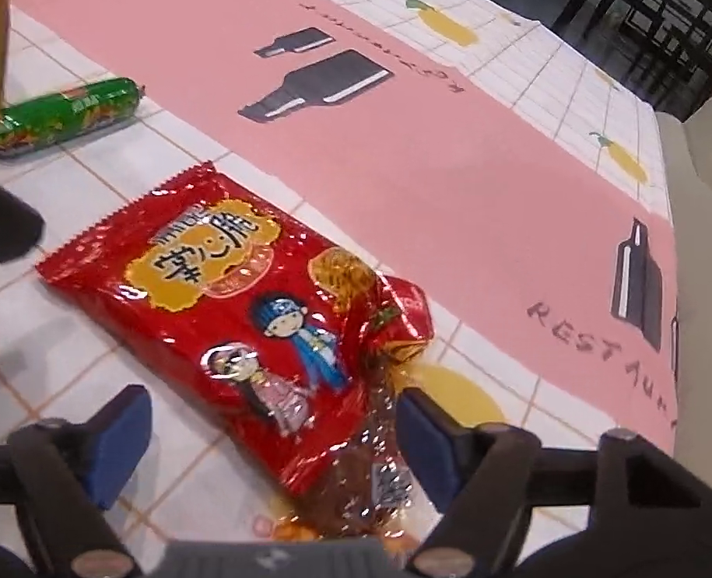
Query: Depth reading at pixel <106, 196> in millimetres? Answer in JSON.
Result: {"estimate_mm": 237}
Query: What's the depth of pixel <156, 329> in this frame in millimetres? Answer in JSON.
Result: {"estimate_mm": 180}
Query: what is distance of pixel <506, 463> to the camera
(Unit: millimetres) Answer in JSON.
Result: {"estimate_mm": 87}
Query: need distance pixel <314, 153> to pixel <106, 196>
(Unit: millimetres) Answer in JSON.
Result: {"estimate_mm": 125}
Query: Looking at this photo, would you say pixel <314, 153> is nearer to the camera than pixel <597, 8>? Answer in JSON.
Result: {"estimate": true}
